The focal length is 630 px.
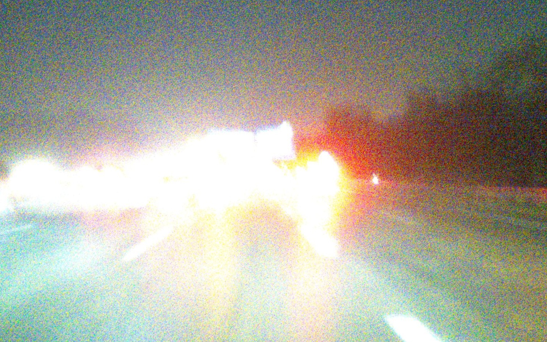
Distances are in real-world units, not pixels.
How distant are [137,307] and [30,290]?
186cm

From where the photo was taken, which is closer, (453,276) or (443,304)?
(443,304)

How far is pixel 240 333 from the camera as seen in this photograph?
6.26 meters

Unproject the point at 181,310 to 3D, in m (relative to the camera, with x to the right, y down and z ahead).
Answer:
(-1.02, 1.48, 7.02)

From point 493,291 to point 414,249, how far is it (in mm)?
4562

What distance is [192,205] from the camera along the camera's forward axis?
21.2 m

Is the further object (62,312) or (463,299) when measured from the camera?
(463,299)

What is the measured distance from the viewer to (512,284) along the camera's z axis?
8866 mm

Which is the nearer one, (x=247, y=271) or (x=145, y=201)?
(x=247, y=271)

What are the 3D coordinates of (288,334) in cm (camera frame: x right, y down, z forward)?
(14, 150, 611)

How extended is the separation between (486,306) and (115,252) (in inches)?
275

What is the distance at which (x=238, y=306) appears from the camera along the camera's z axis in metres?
7.29

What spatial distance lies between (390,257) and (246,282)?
3.72 metres

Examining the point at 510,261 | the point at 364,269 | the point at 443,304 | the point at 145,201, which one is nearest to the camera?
the point at 443,304

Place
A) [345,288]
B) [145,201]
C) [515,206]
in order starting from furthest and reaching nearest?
[515,206] → [145,201] → [345,288]

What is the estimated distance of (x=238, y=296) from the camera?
7.96 metres

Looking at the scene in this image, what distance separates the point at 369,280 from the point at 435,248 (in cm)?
450

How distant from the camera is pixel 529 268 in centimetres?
1046

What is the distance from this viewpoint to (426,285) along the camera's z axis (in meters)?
8.88

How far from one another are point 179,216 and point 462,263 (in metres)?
12.1

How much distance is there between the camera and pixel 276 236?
14.8 metres

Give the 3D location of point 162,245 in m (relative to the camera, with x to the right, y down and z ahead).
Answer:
(-2.29, 1.46, 13.02)

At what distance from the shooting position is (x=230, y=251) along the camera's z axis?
12003 millimetres
